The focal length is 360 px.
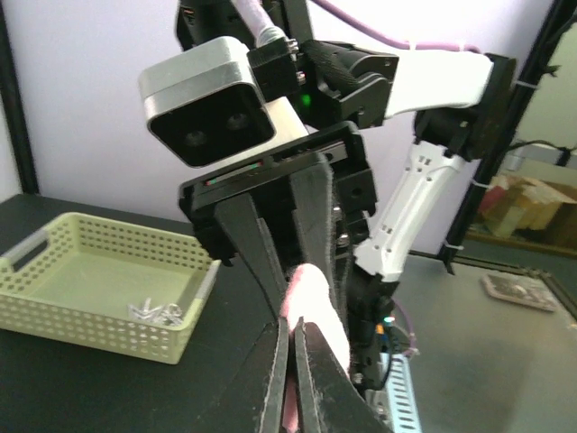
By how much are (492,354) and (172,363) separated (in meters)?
0.538

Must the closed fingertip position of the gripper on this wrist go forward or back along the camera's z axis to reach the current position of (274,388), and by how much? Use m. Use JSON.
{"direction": "back", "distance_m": 0.034}

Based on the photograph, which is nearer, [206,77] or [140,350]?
[206,77]

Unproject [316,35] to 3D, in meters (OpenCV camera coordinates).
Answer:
(0.051, -0.349, 0.668)

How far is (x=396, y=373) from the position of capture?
0.546 meters

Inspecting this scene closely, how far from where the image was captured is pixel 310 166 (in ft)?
0.543

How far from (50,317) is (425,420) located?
0.530 meters

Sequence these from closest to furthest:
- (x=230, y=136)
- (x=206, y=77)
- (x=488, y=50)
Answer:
(x=206, y=77) → (x=230, y=136) → (x=488, y=50)

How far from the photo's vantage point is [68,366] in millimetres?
467

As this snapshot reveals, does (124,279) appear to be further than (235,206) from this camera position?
Yes

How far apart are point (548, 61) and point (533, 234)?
231.0 centimetres

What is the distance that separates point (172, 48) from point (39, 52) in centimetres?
28.0

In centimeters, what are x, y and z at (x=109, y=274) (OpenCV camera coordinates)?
(-32.0, 9.8, 62.4)

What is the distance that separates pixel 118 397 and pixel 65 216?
1.114 feet

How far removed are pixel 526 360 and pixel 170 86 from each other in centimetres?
73.8

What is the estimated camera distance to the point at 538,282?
83.1cm

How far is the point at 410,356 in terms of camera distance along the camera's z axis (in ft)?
1.908

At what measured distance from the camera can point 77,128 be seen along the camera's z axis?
0.781 m

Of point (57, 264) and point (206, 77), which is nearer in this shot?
point (206, 77)

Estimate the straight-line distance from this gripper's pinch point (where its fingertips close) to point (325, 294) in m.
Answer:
0.022

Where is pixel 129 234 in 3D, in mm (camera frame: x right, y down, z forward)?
(-289, 27, 635)

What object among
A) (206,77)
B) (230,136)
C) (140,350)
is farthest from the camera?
(140,350)

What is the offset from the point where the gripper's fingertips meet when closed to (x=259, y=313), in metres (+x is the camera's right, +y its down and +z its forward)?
(-0.054, 0.129, 0.513)

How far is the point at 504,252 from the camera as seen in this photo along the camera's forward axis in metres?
2.417

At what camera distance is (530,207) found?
2.389 metres

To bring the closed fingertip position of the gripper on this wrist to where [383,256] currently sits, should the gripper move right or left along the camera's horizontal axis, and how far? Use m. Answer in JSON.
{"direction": "right", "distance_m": 0.128}

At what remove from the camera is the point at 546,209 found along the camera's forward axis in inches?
94.46
